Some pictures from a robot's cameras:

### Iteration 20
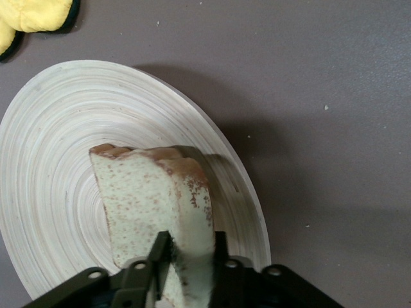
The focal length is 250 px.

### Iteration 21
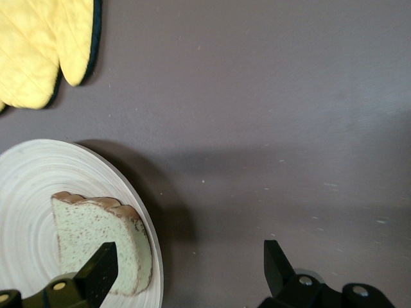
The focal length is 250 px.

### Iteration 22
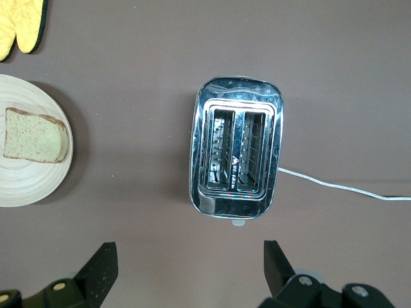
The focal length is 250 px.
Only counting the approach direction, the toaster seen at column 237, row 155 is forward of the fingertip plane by 10.6 in.
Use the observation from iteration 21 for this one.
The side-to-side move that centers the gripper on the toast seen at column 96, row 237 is 4.5 in left.
